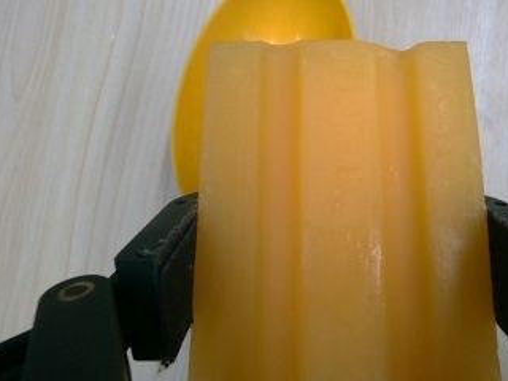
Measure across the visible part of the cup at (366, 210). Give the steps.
Physical size ≈ 6.6 cm
Edges: (199, 210), (484, 210)
Size in the image = 484 − 199 = 285 px
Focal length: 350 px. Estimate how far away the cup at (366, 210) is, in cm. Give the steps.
Distance from the camera = focal length × physical size ÷ size in the image = 350 × 6.6 ÷ 285 = 8.1 cm
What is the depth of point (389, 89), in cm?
8.3
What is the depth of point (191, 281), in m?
0.078
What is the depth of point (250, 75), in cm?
8.5
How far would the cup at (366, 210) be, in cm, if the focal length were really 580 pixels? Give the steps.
Distance from the camera = focal length × physical size ÷ size in the image = 580 × 6.6 ÷ 285 = 13.4 cm
